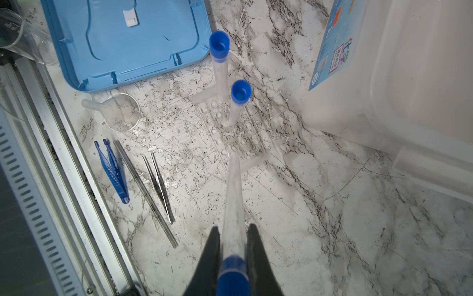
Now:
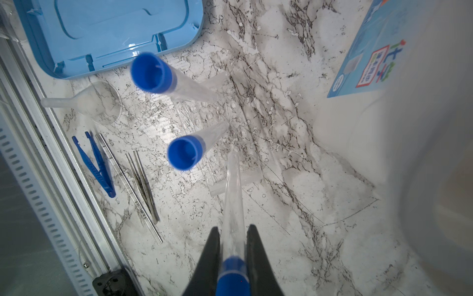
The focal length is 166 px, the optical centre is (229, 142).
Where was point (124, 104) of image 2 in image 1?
[142, 112]
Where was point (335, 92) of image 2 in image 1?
[314, 84]
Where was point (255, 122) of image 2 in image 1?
[257, 117]
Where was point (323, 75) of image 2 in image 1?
[302, 77]
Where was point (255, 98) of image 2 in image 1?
[254, 98]
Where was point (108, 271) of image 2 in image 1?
[114, 294]
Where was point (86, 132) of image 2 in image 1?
[104, 140]
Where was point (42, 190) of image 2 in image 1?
[46, 207]
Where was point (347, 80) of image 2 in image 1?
[321, 73]
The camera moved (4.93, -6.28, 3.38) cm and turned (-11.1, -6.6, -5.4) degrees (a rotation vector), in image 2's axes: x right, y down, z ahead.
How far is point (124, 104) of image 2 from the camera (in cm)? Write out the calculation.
In image 1: (142, 112)
Lens distortion: small
Corrected for the turn = (142, 112) rotated by (11.1, 6.6, 5.4) degrees = (165, 72)
Shift in x = 165 − 124 = 41 px
Pixels from centre = 165 − 229 = -64 px
Depth = (focal length × move right − pixels from centre × move ahead) ÷ shift = (166 × 4.93 − (-64) × 3.38) ÷ 41 = (818.38 − (-216.32)) ÷ 41 = 1034.7 ÷ 41 = 25.2 cm
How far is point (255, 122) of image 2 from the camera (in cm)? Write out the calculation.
In image 1: (257, 117)
Lens distortion: small
Corrected for the turn = (257, 117) rotated by (11.1, 6.6, 5.4) degrees = (283, 85)
Shift in y = 85 − 122 = -37 px
Pixels from centre = 85 − 142 = -57 px
Depth = (focal length × move down − pixels from centre × move ahead) ÷ shift = (166 × (-6.28) − (-57) × 3.38) ÷ (-37) = (-1042.48 − (-192.66)) ÷ (-37) = -849.82 ÷ (-37) = 23.0 cm
